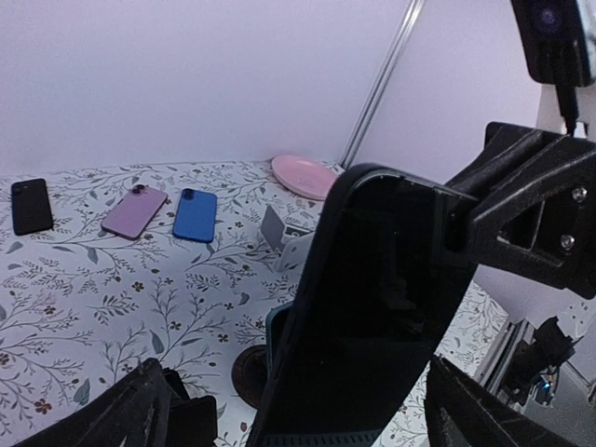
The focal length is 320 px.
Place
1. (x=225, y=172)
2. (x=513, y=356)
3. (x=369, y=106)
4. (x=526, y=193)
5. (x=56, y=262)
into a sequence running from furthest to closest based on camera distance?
(x=369, y=106) > (x=225, y=172) > (x=513, y=356) > (x=56, y=262) > (x=526, y=193)

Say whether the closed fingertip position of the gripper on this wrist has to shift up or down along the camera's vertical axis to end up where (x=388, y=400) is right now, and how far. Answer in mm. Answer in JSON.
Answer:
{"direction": "down", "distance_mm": 23}

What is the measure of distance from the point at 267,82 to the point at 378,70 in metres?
0.394

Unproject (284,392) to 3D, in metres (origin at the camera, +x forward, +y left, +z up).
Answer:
(0.088, 0.003, -0.054)

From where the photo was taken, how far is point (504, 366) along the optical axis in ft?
1.583

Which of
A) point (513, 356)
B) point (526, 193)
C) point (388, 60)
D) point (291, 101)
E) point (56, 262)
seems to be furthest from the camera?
point (388, 60)

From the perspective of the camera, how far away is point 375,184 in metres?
0.073

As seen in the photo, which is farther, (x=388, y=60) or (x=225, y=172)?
(x=388, y=60)

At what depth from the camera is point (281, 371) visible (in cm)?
8.5

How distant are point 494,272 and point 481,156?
741 mm

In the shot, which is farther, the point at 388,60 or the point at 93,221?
the point at 388,60

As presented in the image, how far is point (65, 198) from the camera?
1.508ft

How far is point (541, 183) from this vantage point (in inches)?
3.53

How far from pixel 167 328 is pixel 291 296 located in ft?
0.649

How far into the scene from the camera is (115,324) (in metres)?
0.331

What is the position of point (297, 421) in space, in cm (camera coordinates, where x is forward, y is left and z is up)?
(9.7, -0.1, -7.2)

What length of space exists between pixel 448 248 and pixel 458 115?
81.2 centimetres

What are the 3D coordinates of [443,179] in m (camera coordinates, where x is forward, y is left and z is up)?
(0.806, -0.409, 0.109)

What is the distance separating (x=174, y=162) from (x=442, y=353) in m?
0.671

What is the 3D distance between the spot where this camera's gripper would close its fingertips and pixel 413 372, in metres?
0.050

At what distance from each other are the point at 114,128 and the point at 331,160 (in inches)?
26.43

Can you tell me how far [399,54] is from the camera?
2.754 ft

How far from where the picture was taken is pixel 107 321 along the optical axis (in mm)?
329

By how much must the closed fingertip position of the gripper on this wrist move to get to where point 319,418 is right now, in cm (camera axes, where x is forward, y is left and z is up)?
(0.7, -0.9, -2.1)

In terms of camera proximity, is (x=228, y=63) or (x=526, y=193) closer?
(x=526, y=193)

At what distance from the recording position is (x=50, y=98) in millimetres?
420

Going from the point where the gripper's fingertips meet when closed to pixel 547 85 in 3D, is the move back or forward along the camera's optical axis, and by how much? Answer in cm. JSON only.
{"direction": "forward", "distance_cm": 1.8}
